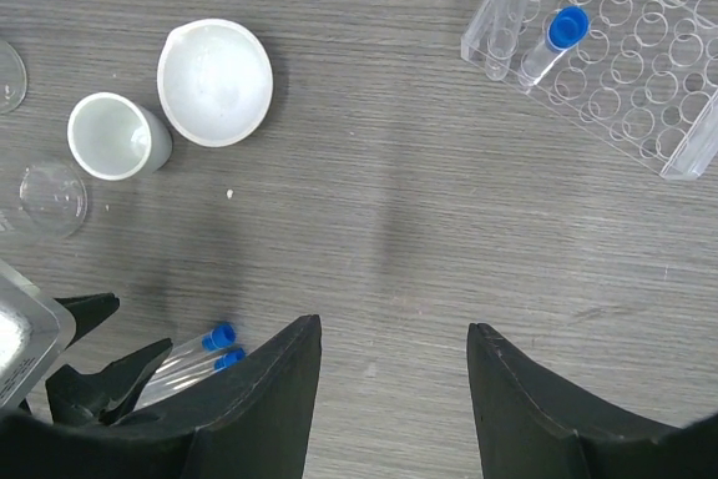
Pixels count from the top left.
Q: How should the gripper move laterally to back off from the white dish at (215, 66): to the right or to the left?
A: right
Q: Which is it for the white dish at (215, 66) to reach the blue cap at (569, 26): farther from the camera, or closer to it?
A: closer
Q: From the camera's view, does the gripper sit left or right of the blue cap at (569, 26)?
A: left
